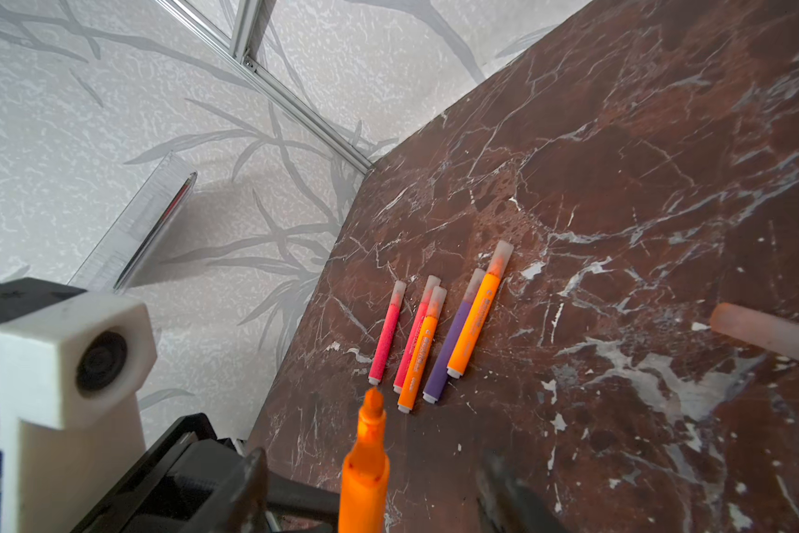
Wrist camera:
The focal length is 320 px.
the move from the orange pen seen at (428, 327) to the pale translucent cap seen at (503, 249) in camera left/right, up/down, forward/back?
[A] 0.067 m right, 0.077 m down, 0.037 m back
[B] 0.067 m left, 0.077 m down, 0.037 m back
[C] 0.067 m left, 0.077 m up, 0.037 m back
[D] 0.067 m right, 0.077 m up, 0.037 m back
D
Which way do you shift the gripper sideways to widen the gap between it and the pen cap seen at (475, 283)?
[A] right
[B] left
B
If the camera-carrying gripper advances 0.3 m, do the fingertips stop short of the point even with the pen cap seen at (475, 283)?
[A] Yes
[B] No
B
